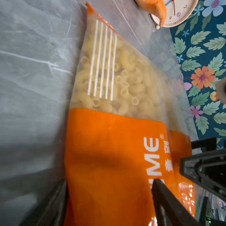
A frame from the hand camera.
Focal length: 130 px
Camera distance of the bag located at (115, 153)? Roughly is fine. About 4 inches
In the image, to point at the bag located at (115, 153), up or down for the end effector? Up
